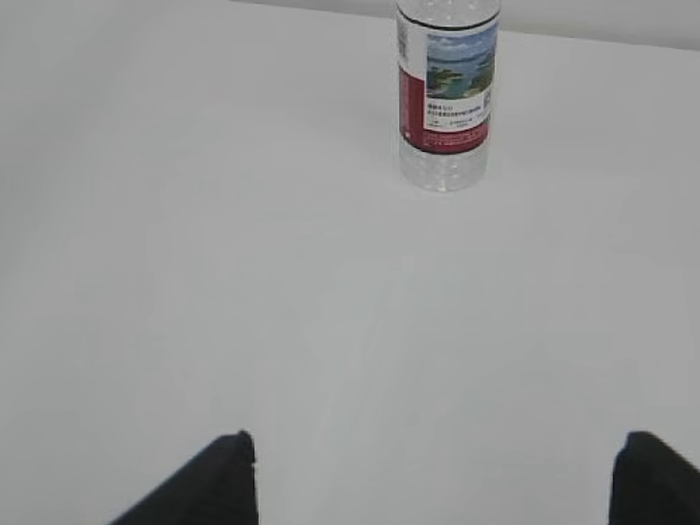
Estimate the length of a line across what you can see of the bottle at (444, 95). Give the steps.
True size ~ 5.8 cm
Endpoints: (399, 95), (491, 95)
Size in pixels = 491 - 399 = 92 px
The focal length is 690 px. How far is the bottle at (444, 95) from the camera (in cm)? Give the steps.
Depth = focal length * true size / size in pixels = 690 * 5.8 / 92 = 43.5 cm
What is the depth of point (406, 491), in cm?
35.2
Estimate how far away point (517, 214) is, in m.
0.479
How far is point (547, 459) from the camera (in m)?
0.365
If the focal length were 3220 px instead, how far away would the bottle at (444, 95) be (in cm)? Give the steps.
Depth = focal length * true size / size in pixels = 3220 * 5.8 / 92 = 203.0 cm
